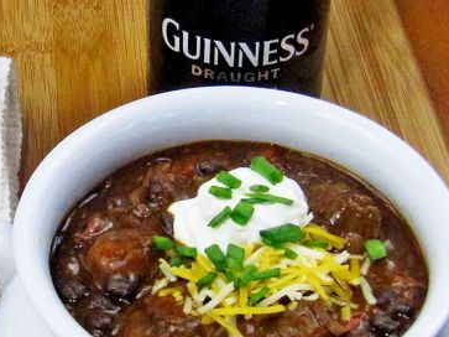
How far does the shredded yellow cheese lie from the point of view of this shot? Roughly is fine. Reply in plain English. -> The estimated depth of the shredded yellow cheese from the camera is 46 centimetres.
For the log: distance between the chopped green onion near column 270, row 198 and the shredded yellow cheese near column 275, row 289? Roughly is fine. Reply in plain English. -> From the chopped green onion near column 270, row 198 to the shredded yellow cheese near column 275, row 289 it is 3 centimetres.
Please tell me the depth of the chopped green onion near column 270, row 198 as seen from the camera. Roughly is fine. Reply in plain English. -> The depth of the chopped green onion near column 270, row 198 is 47 centimetres.
Determine the distance from pixel column 387, row 196 to pixel column 76, row 155. Roughly is fine. Reply in plain English. -> From pixel column 387, row 196 to pixel column 76, row 155 it is 10 centimetres.
